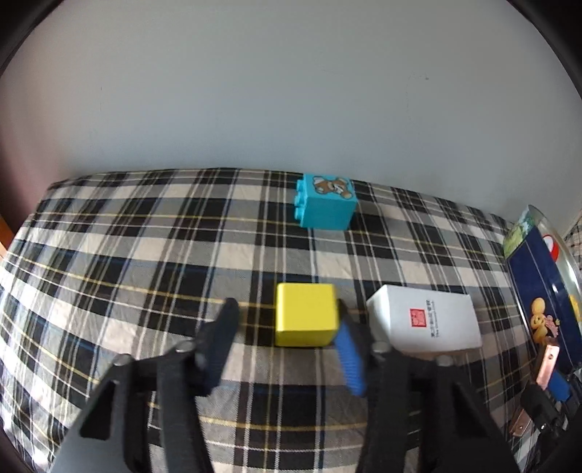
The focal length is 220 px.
Question: The plaid tabletop @ x=127, y=255 or the yellow cube @ x=305, y=315, which one's closer? Reply in plain English.
Answer: The yellow cube is in front.

Question: how far away is pixel x=151, y=246 from the camera in this shot
Reply in plain English.
Answer: Depth: 145 millimeters.

Question: between pixel x=370, y=205 and pixel x=417, y=256 which is further from camera
Reply in plain English.
Answer: Pixel x=370, y=205.

Question: Please report the distance between the lens and pixel x=282, y=437. Reply in plain English.
Answer: Roughly 80 millimeters from the viewpoint.

Question: What's the z-distance of pixel x=192, y=426 from the camera? Reply in plain English.
Answer: Maybe 41 millimeters.

Question: Quick one: pixel x=300, y=294 or pixel x=335, y=78, which is farther out from the camera? Reply in plain English.
Answer: It would be pixel x=335, y=78.

